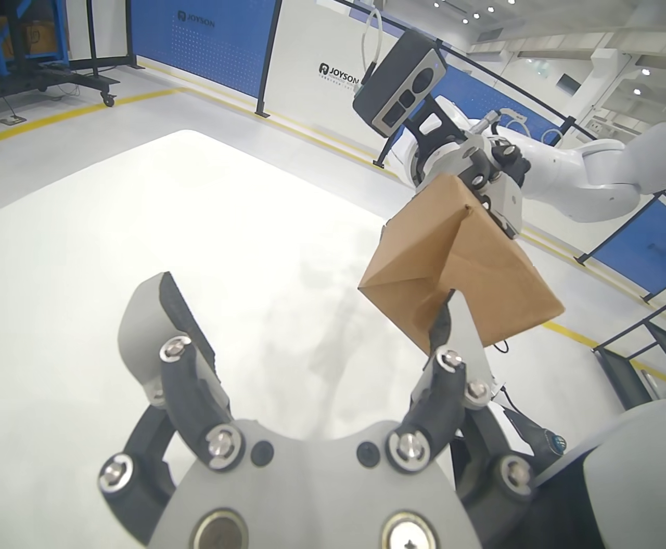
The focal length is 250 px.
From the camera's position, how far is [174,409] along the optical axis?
60mm

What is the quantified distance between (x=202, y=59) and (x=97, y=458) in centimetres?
341.8

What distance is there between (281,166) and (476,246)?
6.891ft

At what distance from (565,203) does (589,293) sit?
315.2 cm

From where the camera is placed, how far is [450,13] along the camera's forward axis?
340.5 cm

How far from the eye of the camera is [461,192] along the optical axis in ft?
0.47

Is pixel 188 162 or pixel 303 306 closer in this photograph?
pixel 303 306

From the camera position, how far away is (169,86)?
7.983 feet

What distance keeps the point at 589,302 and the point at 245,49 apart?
4.11m

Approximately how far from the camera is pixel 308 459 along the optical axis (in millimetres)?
56

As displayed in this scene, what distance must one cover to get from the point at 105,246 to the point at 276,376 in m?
0.25

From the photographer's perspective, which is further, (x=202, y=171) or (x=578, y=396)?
(x=578, y=396)

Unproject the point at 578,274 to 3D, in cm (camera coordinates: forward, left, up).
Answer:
(258.9, -289.7, 4.9)

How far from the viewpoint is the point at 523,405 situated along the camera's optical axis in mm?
1157

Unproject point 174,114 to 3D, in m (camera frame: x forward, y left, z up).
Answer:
(2.025, 1.217, 1.398)

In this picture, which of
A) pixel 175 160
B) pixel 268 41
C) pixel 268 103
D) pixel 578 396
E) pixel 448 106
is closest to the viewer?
pixel 448 106

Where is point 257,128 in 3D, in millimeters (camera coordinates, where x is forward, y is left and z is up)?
(2391, 597, 1471)

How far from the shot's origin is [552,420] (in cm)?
115.3

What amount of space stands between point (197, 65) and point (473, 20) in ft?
13.70

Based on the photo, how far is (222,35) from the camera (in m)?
2.23

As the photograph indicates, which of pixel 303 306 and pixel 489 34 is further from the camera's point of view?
pixel 489 34

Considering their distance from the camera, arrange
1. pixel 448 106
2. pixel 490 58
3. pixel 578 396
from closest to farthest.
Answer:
pixel 448 106 → pixel 578 396 → pixel 490 58

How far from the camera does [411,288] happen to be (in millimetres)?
155
